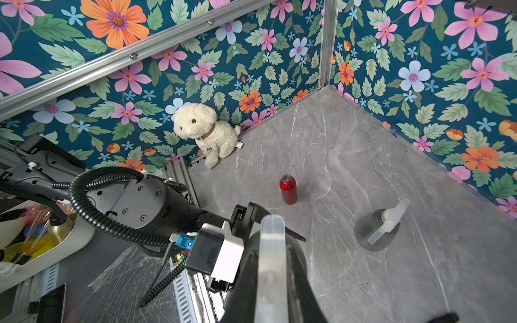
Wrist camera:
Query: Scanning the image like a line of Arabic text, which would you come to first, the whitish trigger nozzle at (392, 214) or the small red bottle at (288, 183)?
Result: the whitish trigger nozzle
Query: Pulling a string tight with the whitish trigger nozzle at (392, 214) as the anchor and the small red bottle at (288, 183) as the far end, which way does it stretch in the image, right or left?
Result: left
